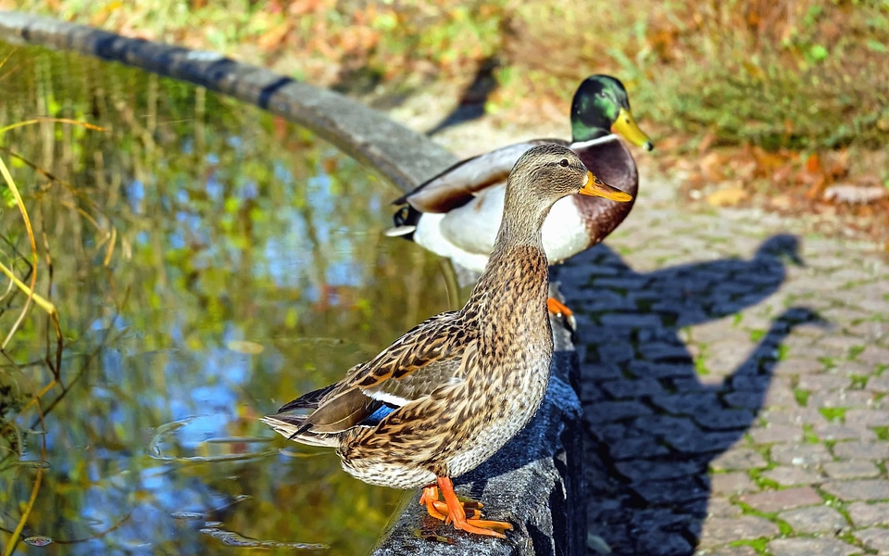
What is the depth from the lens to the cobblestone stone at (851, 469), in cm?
384.6
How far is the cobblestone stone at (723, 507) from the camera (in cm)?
370.3
